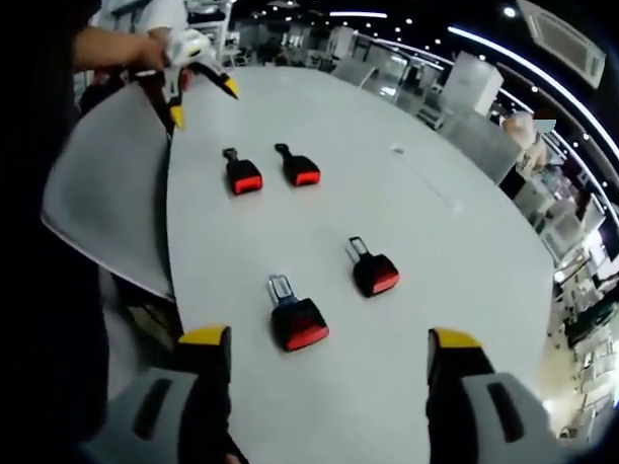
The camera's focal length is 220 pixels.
### What depth does the camera see the surface at (427,218) at?
~39.9cm

### Camera-wise, the surface at (200,99) or the surface at (222,143), which is closer?
the surface at (222,143)

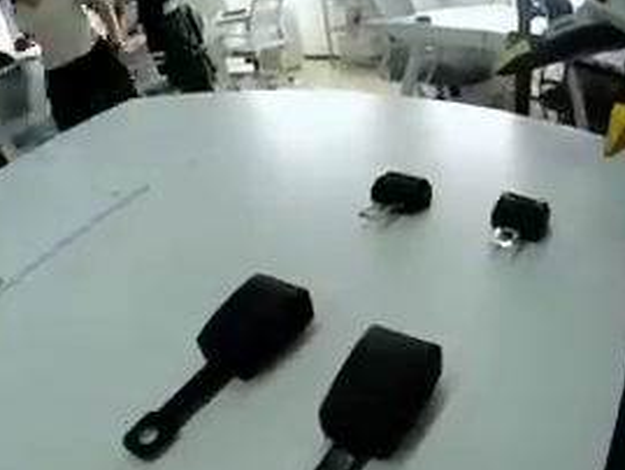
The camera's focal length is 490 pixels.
### What depth does the camera see the surface at (119,378) at?
~31.3cm

### Camera-wise, the surface at (451,77) or the surface at (333,10), which is closer?
the surface at (451,77)

